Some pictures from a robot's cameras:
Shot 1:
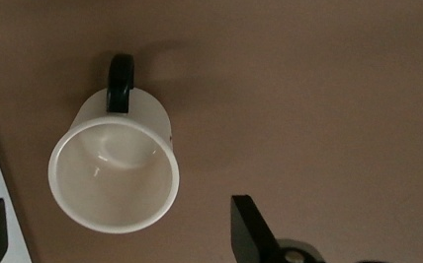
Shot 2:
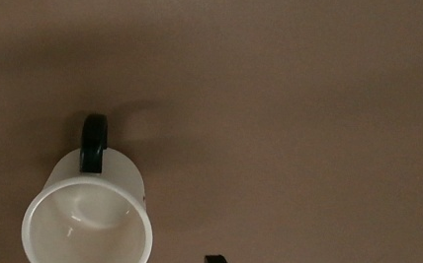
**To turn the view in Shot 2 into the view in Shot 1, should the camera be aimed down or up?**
Down

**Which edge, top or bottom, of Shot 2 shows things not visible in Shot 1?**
Top

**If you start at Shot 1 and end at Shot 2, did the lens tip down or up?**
Up

